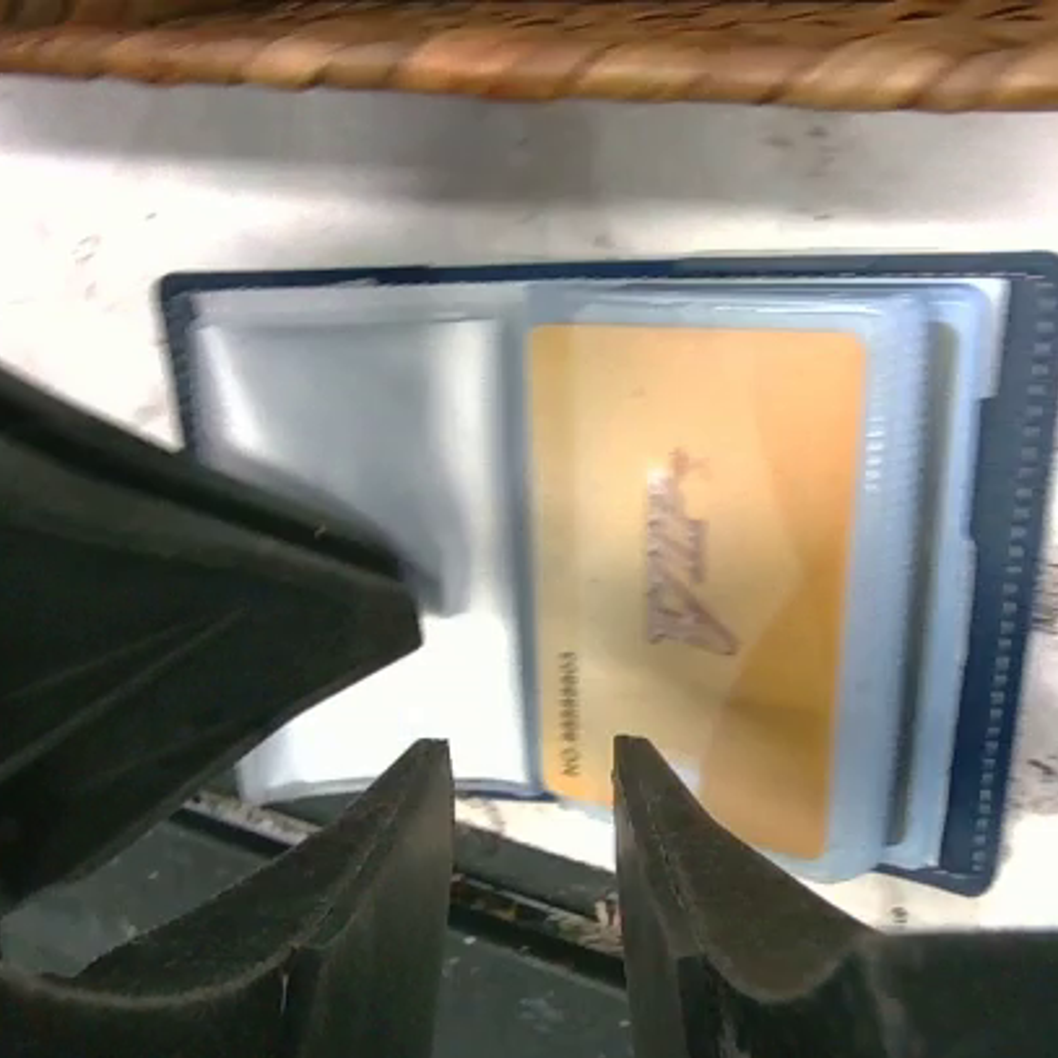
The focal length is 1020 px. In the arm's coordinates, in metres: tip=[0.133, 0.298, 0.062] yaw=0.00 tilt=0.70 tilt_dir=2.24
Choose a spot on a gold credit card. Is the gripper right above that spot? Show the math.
Gold credit card: pixel (695, 575)
Spot straight below the gripper: (625, 684)
Error right in the picture ≈ 0.013 m
Error up in the picture ≈ 0.022 m
Picture right, in the arm's axes = (cos(yaw), sin(yaw)) = (cos(0.00), sin(0.00)) = (1.000, 0.000)
Picture up, in the arm's axes = (-sin(yaw), cos(yaw)) = (0.000, 1.000)
Move = error right × picture right + error up × picture up = 0.013 × (1.000, 0.000) + 0.022 × (0.000, 1.000) = (0.013, 0.022) m
Goal = tip + move = (0.133, 0.298) + (0.013, 0.022) = (0.146, 0.320) m
Distance to move = √(0.013² + 0.022²) = 0.026 m
Lined up (within 0.02 m)? 0.026 ≥ 0.02, so no
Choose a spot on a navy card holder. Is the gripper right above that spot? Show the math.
Navy card holder: pixel (1033, 521)
Spot straight below the gripper: (625, 684)
Error right in the picture ≈ 0.061 m
Error up in the picture ≈ 0.033 m
Picture right, in the arm's axes = (cos(yaw), sin(yaw)) = (cos(0.00), sin(0.00)) = (1.000, 0.000)
Picture up, in the arm's axes = (-sin(yaw), cos(yaw)) = (0.000, 1.000)
Move = error right × picture right + error up × picture up = 0.061 × (1.000, 0.000) + 0.033 × (0.000, 1.000) = (0.061, 0.033) m
Goal = tip + move = (0.133, 0.298) + (0.061, 0.033) = (0.194, 0.331) m
Distance to move = √(0.061² + 0.033²) = 0.069 m
Lined up (within 0.02 m)? 0.069 ≥ 0.02, so no
